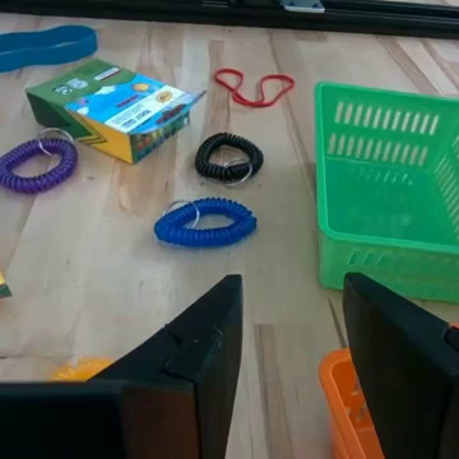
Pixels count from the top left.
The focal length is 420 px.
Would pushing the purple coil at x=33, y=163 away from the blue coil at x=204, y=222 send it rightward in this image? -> no
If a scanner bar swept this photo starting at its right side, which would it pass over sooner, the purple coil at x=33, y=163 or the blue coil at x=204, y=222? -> the blue coil
